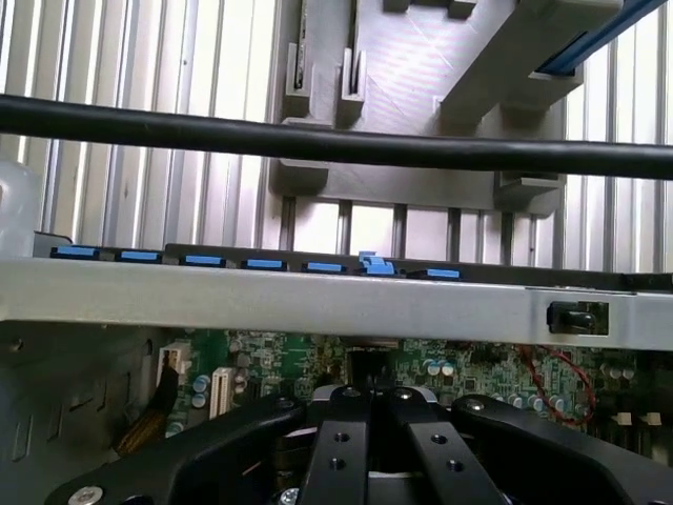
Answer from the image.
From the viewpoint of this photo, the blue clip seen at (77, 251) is 5.2 in away.
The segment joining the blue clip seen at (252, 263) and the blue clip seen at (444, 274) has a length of 2.5 in.
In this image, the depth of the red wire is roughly 10.8 in.
